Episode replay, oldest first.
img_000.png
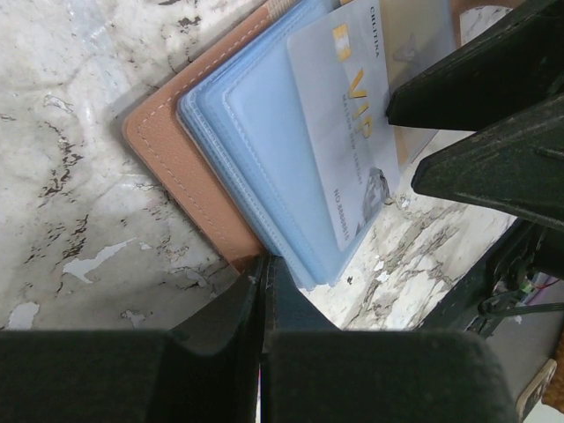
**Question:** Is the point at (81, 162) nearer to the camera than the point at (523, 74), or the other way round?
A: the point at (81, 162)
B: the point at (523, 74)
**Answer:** A: the point at (81, 162)

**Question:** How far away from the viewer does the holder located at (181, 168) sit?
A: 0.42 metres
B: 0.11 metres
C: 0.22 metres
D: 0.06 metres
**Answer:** B: 0.11 metres

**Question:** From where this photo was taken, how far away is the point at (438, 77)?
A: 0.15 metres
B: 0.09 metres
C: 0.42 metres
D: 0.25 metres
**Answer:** A: 0.15 metres

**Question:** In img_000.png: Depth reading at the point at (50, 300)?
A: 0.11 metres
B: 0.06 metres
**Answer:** A: 0.11 metres

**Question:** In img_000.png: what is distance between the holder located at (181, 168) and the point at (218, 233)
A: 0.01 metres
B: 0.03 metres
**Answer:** B: 0.03 metres

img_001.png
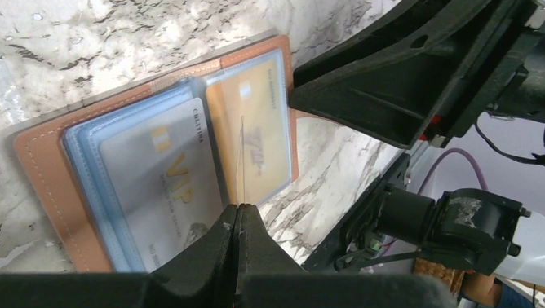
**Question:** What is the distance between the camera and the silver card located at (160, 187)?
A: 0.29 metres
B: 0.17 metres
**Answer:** B: 0.17 metres

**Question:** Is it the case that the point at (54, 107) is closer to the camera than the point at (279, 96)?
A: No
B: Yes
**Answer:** B: Yes

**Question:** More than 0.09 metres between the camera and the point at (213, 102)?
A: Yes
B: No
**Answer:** A: Yes

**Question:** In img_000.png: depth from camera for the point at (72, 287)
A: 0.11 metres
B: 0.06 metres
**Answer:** A: 0.11 metres

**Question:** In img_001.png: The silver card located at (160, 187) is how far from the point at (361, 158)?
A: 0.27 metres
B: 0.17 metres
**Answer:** A: 0.27 metres

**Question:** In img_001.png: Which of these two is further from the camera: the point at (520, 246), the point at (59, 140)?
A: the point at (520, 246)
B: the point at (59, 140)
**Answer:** A: the point at (520, 246)

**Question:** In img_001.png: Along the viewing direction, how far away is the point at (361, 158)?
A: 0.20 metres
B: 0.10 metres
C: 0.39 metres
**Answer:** C: 0.39 metres

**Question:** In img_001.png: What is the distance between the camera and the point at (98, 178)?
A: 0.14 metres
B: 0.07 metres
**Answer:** A: 0.14 metres

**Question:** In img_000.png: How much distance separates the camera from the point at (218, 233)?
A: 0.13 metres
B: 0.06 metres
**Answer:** A: 0.13 metres

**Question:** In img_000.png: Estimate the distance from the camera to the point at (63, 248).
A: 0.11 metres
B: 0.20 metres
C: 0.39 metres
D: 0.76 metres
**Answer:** A: 0.11 metres

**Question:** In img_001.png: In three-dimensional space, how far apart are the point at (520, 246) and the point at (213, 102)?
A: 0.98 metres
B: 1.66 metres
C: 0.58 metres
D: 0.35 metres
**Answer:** D: 0.35 metres

